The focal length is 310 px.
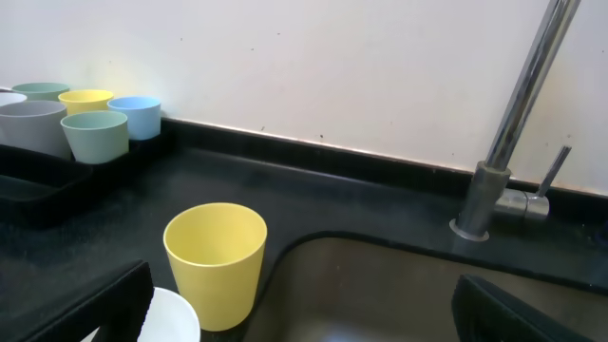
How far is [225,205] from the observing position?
0.877 feet

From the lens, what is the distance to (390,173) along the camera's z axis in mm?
490

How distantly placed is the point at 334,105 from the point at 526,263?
0.322 metres

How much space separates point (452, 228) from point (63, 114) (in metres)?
0.545

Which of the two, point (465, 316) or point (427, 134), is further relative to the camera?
point (427, 134)

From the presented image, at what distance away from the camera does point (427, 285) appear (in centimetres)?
33.8

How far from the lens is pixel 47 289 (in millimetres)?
268

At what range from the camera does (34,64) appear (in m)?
0.571

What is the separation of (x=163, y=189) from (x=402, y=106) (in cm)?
36.2

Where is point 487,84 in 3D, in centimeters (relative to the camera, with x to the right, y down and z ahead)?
(25.7, -12.5, 42.8)

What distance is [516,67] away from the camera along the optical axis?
1.356ft

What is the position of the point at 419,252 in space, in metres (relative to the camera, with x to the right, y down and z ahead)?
(0.137, 0.092, 0.364)

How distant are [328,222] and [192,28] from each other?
1.198 ft

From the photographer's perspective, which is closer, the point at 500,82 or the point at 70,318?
the point at 70,318

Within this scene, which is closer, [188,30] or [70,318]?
[70,318]

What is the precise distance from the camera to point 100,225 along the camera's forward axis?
0.348 metres

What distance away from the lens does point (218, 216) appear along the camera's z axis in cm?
26.8

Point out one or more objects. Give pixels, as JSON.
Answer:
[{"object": "yellow cup", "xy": [216, 261]}, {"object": "white cup", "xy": [171, 318]}]
